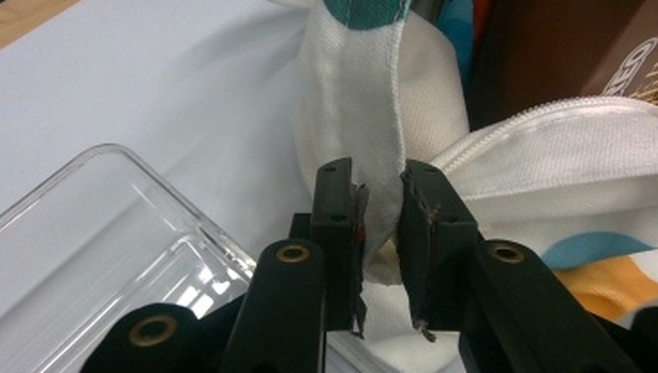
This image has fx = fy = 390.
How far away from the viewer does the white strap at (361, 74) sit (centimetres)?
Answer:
About 9.3 centimetres.
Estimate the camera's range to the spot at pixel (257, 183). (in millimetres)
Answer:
About 206 millimetres.
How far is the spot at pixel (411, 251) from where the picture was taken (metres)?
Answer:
About 0.088 metres.
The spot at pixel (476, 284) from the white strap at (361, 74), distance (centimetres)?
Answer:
About 5.4 centimetres.
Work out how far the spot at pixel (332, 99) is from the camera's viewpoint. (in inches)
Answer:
About 4.0 inches.
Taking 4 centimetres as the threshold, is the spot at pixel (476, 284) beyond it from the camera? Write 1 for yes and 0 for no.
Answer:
1
